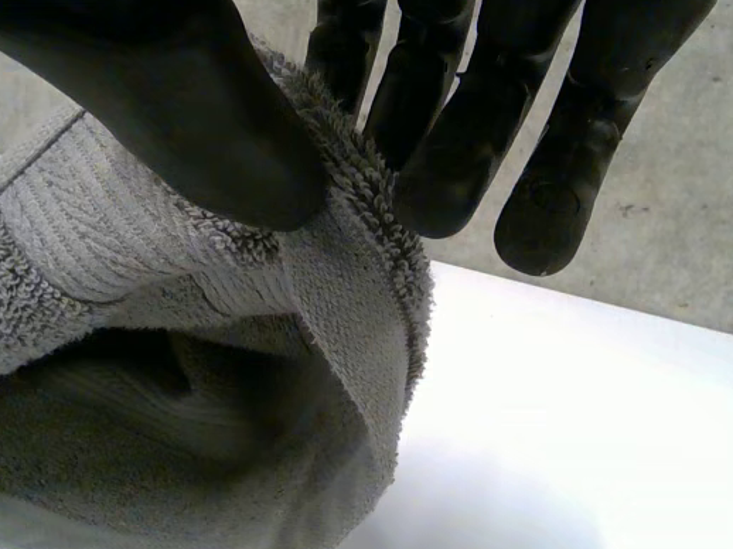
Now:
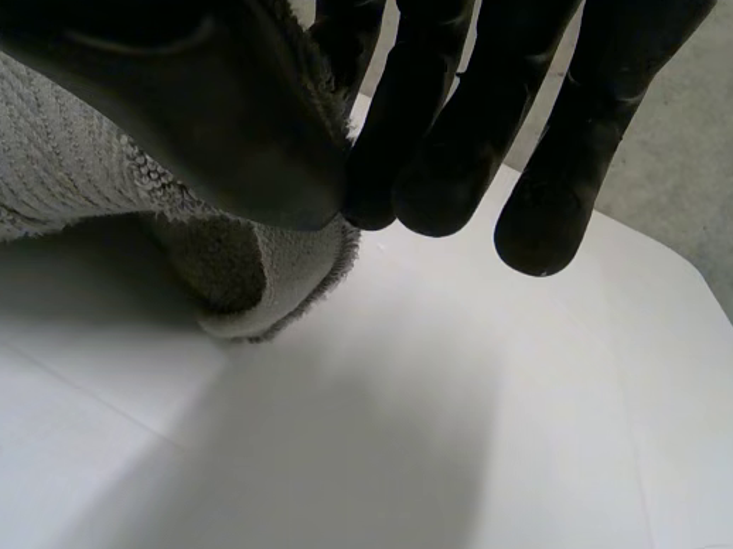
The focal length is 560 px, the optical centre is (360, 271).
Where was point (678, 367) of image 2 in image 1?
out of view
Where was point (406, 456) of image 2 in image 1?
out of view
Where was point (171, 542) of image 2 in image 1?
out of view
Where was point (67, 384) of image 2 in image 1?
out of view
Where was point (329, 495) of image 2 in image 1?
out of view
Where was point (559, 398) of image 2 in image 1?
out of view
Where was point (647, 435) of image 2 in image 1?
out of view
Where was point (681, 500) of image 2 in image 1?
out of view
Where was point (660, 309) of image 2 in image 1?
out of view
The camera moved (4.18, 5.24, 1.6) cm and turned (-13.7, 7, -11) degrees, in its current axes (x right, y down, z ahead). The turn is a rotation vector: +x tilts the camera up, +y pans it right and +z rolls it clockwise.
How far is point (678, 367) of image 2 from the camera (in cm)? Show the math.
Same point in image 1: out of view, so can't triangulate
Depth ~ 34.9 cm
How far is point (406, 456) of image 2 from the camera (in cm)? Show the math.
Same point in image 1: out of view, so can't triangulate
Depth ~ 19.3 cm
